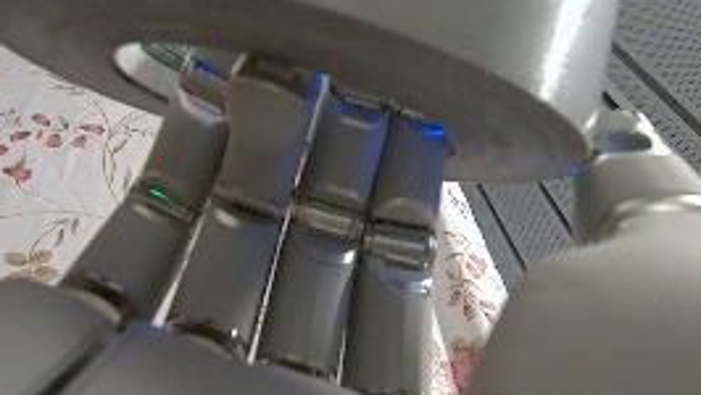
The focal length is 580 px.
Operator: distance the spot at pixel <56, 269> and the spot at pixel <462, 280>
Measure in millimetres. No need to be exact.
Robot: approx 446 mm
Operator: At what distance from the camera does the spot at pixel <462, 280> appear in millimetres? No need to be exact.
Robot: Roughly 710 mm.
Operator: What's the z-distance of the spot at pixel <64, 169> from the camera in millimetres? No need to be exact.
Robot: About 608 mm.
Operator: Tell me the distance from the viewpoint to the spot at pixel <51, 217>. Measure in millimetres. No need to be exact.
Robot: The spot at pixel <51, 217> sits about 560 mm away.
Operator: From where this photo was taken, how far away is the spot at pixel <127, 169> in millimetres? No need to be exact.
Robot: It's about 643 mm away.
